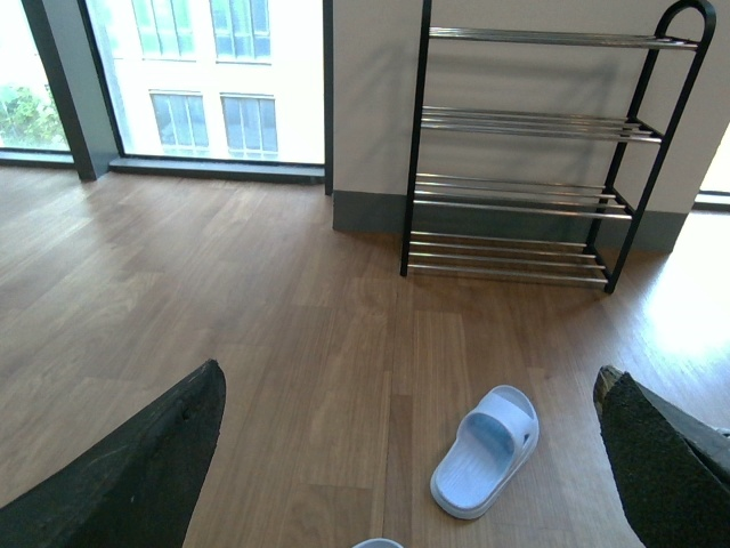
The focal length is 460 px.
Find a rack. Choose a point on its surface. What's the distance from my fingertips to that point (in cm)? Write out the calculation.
Where the fingertips would meet: pixel (403, 375), depth ≈ 10.2 cm
Rack: pixel (427, 251), depth ≈ 117.6 cm
Ahead = object depth - fingertip depth = 117.6 - 10.2 = 107.4 cm
Right of the fingertips ≈ 15.4 cm
Down from the fingertips ≈ -9.3 cm
Straight-line distance = √(ahead² + right² + down²) = √(107.4² + 15.4² + (-9.3)²) = 108.9 cm
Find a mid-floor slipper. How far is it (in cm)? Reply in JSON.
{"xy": [497, 434], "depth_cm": 64.1}
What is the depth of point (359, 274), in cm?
108.4
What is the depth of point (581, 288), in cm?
103.6
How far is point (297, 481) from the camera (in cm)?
64.4
